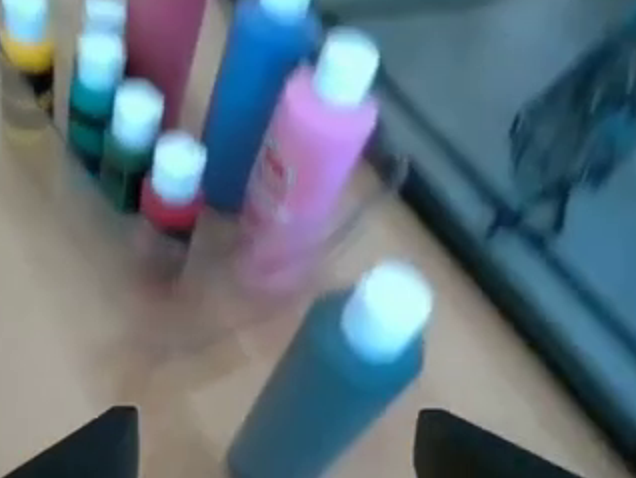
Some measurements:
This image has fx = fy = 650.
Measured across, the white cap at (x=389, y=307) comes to 1.4 inches.
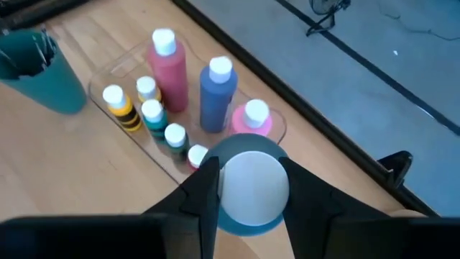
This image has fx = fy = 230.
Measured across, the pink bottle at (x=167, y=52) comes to 1.8 inches.
